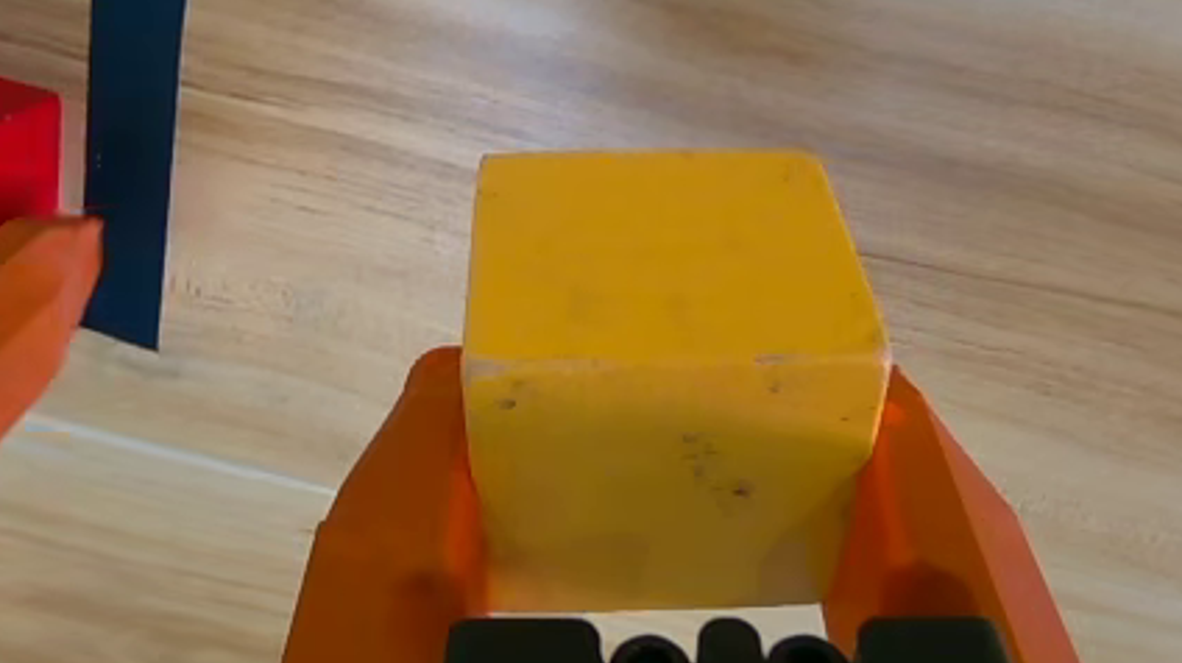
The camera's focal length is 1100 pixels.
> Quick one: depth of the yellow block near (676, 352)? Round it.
It's roughly 11cm from the lens.
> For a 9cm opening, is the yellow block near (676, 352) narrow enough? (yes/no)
yes
